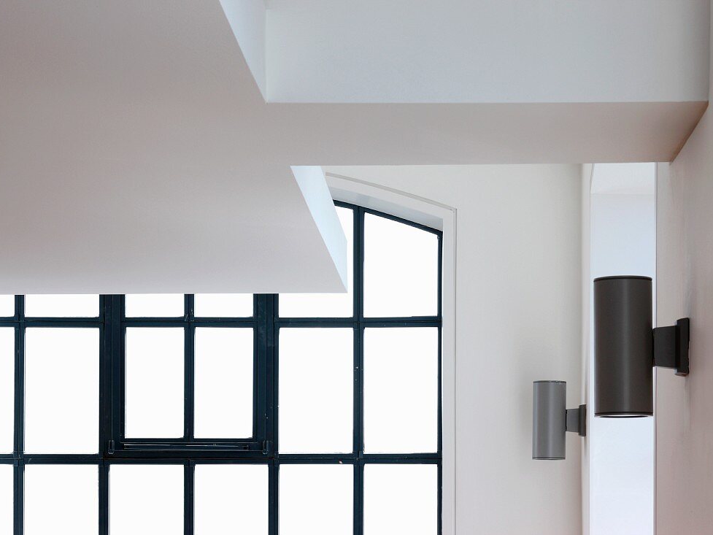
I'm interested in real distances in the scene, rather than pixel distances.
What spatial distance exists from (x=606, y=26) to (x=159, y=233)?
2.22 m

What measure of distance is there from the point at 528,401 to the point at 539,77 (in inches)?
179

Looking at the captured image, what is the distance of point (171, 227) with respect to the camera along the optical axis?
379 centimetres

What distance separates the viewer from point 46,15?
175 cm

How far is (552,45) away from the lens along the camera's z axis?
7.90 ft

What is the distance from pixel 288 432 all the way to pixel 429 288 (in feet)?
5.62

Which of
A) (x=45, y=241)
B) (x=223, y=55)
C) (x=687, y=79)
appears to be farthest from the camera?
(x=45, y=241)

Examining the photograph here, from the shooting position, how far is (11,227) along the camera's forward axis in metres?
3.80

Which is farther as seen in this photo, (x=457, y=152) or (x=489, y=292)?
(x=489, y=292)

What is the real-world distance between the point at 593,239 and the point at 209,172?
10.7ft

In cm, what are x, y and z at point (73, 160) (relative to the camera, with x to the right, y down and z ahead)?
(-91, -35, 283)

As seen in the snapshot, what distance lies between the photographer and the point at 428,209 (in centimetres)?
708

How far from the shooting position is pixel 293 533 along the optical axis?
7.39 m

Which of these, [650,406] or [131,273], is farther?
[131,273]

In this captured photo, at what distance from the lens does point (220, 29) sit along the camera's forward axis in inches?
73.2

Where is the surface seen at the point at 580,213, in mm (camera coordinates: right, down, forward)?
(1734, -418, 6801)

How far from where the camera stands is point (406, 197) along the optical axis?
23.2 feet

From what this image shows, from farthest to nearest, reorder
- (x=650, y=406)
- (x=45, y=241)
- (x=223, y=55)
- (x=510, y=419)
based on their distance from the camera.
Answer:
(x=510, y=419), (x=45, y=241), (x=650, y=406), (x=223, y=55)

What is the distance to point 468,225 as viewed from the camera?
6.92 metres

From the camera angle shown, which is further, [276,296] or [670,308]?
[276,296]

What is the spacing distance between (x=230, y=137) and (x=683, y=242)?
1419 millimetres

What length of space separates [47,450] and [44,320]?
112 centimetres

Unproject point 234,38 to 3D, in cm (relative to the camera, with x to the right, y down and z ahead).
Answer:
(-27, -50, 192)
